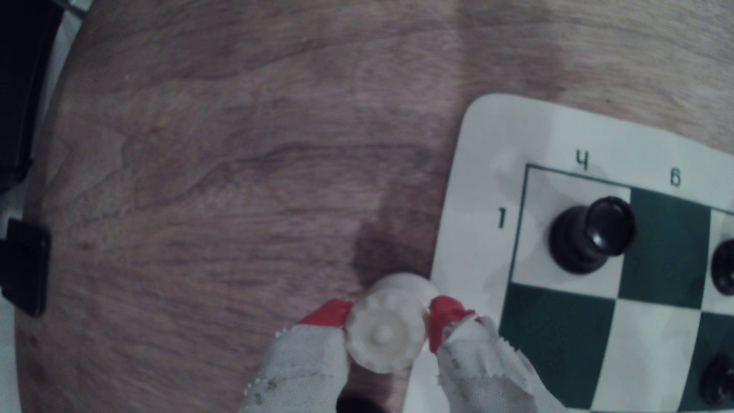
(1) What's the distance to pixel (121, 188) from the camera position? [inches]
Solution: It's about 6.6 inches away.
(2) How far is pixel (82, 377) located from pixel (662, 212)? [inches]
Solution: Estimated: 9.7 inches.
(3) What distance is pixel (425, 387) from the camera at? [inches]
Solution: Pixel (425, 387) sits about 5.5 inches away.
